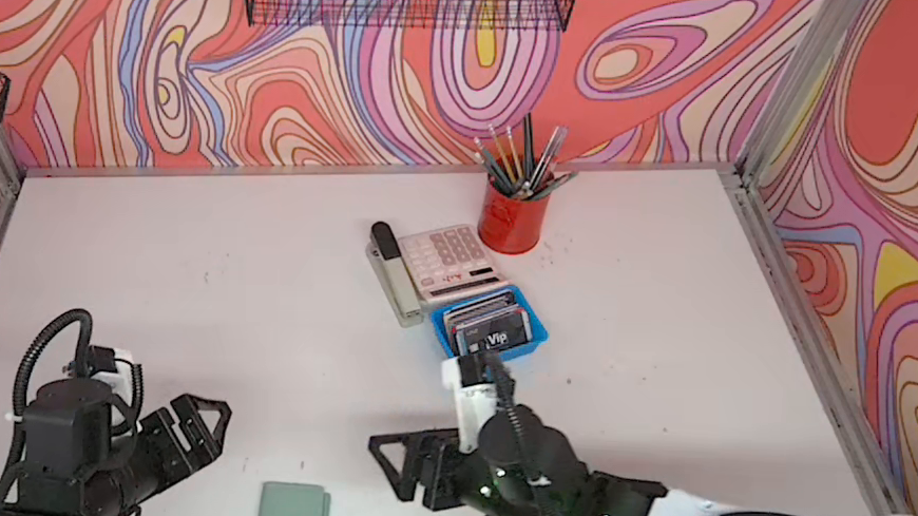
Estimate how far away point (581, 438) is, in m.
0.959
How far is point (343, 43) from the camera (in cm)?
112.3
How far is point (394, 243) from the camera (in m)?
1.083
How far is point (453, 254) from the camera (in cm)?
111.3
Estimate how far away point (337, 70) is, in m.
1.154
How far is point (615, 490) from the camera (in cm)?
63.9
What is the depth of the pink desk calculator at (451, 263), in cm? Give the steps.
True size ≈ 12.3 cm
Edge pixels: (411, 272), (491, 254)
Apparent size = √((491 - 411)² + (272 - 254)²) = 82 px
Focal length ≈ 770 px
Distance from the camera = focal length × true size / apparent size = 770 × 12.3 / 82 = 115.5 cm
